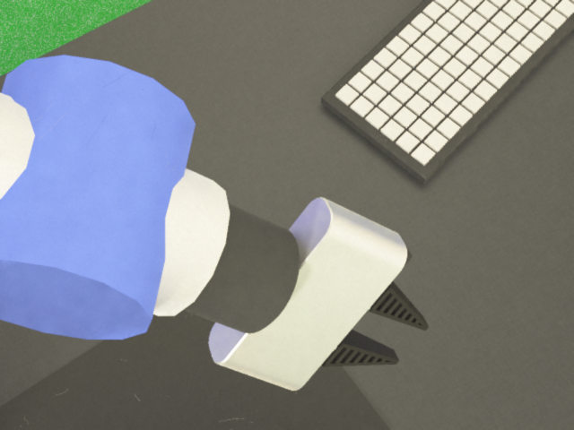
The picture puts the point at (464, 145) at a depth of 109.6 cm.
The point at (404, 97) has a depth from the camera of 109.7 cm.
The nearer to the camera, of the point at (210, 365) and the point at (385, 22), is the point at (210, 365).
